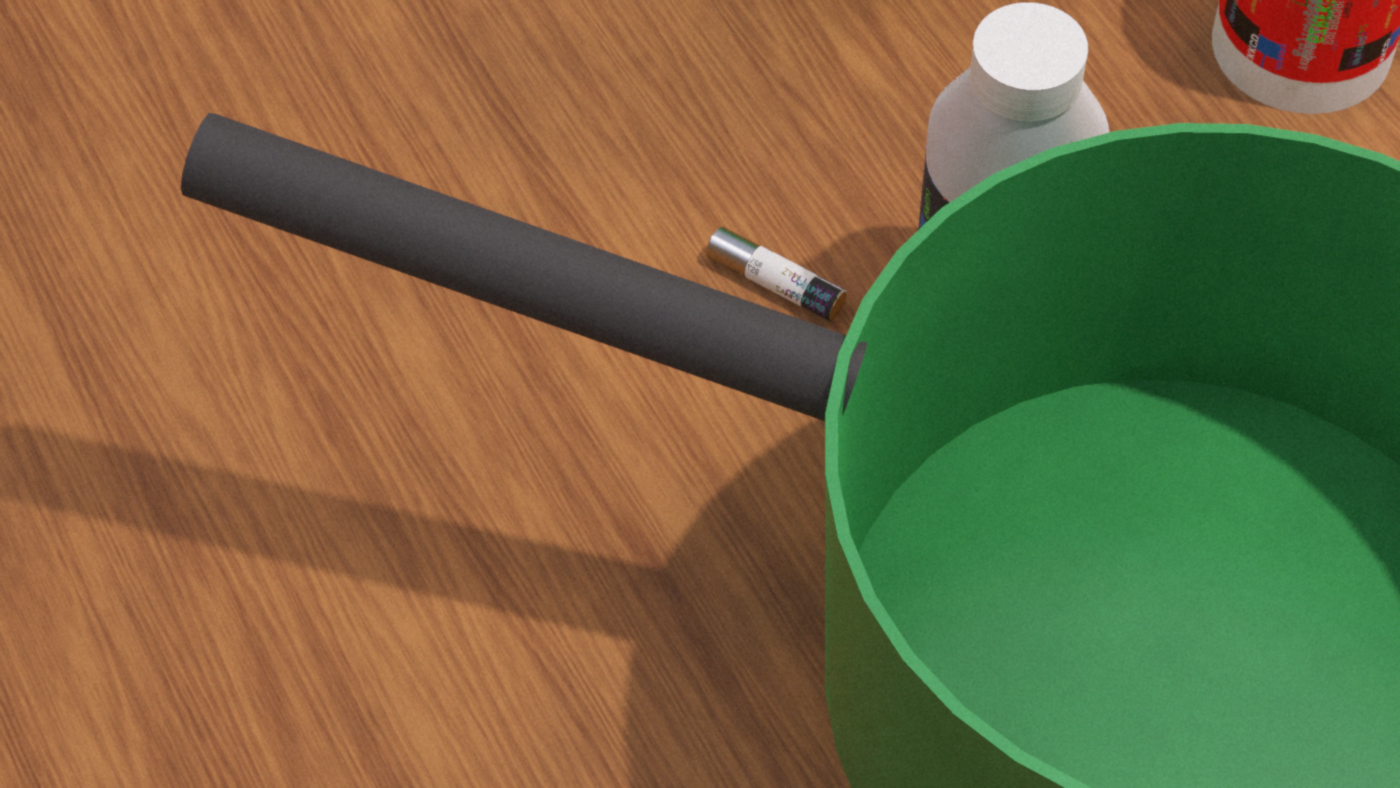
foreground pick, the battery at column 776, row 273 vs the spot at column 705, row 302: The spot at column 705, row 302.
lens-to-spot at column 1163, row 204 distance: 697 mm.
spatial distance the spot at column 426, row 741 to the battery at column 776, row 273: 177 mm.
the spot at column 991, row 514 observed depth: 740 mm.
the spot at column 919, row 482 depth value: 746 mm.
